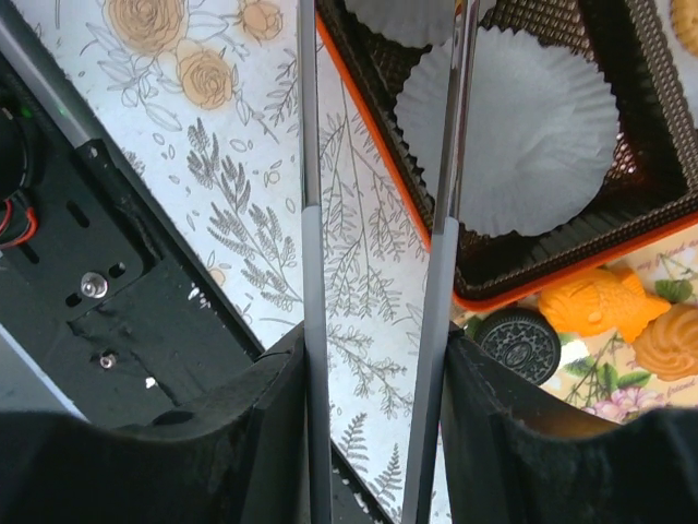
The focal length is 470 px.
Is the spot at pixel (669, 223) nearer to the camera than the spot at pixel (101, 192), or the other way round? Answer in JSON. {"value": "spot at pixel (669, 223)"}
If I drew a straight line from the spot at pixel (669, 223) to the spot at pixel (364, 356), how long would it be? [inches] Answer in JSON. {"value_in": 6.5}
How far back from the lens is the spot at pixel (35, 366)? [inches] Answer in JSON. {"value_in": 11.9}
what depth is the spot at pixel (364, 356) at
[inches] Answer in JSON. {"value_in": 10.7}
